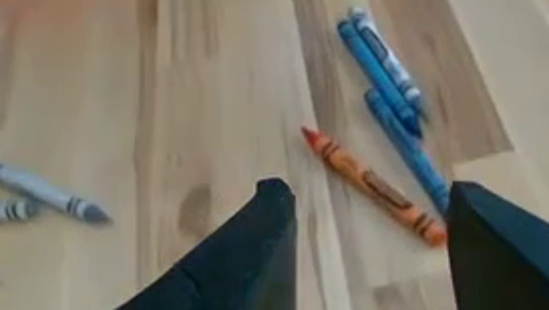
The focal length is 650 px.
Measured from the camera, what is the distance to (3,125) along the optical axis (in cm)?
39.7

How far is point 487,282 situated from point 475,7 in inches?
11.77

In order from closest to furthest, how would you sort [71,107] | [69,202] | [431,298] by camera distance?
[431,298] → [69,202] → [71,107]

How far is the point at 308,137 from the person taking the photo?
32.4 cm

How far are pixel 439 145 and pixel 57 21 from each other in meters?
0.279

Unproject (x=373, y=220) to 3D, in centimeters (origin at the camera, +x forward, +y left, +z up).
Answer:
(29.4, -4.5, -2.9)

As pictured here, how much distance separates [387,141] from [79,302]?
16.1cm

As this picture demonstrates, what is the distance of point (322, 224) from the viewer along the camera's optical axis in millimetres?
300

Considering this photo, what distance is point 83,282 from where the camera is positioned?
316mm

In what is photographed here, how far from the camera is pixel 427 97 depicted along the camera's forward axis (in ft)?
1.070

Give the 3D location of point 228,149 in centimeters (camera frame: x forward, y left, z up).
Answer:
(34.0, 2.3, 0.3)

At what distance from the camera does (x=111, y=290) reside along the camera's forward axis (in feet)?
1.015

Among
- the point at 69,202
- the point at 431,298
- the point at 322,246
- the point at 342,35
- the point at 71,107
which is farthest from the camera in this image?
the point at 71,107

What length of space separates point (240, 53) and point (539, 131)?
0.571ft

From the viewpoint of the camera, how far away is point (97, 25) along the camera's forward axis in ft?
1.421

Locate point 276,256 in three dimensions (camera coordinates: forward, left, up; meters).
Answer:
(0.079, 0.000, -0.012)

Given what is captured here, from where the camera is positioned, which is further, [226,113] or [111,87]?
[111,87]

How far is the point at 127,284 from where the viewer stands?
0.309m

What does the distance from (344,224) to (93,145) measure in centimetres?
15.3

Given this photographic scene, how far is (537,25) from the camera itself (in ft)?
1.099

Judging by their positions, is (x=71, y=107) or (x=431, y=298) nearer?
(x=431, y=298)

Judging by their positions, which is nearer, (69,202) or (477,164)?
(477,164)

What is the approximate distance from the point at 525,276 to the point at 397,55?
285 millimetres
